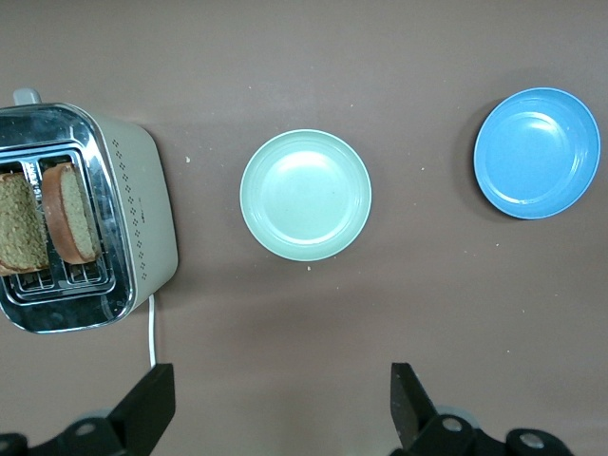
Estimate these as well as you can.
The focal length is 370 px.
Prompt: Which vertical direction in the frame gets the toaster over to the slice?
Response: Up.

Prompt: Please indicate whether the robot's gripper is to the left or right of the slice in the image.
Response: Right.

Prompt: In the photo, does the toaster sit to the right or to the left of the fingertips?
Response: Left.

